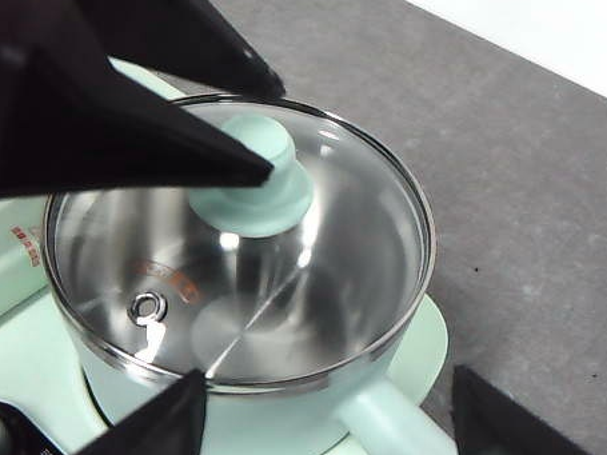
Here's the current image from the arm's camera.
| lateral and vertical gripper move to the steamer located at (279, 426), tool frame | Left: 1.9 centimetres; down: 7.4 centimetres |
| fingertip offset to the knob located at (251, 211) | Left: 2.9 centimetres; up: 0.2 centimetres; forward: 10.9 centimetres |
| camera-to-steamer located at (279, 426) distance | 22.7 centimetres |
